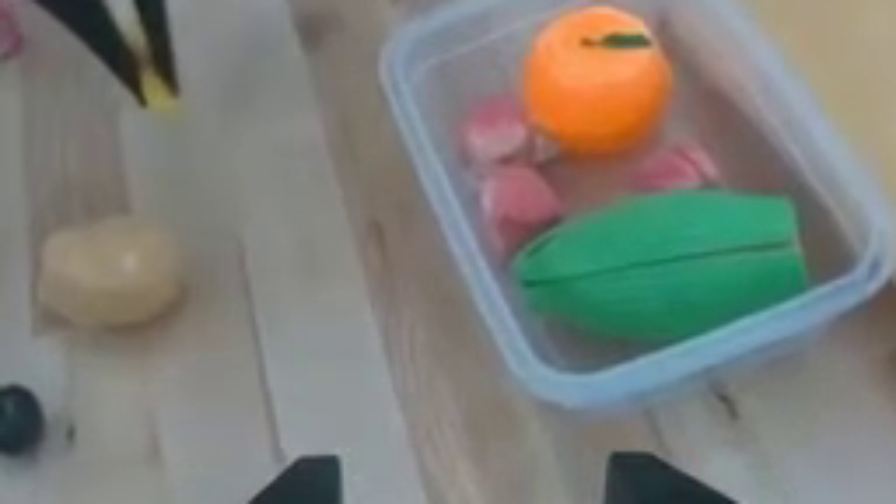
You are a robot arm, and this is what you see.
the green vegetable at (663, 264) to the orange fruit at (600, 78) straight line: 7.9 cm
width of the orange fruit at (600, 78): 5.1 cm
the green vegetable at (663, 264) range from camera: 35.1 cm
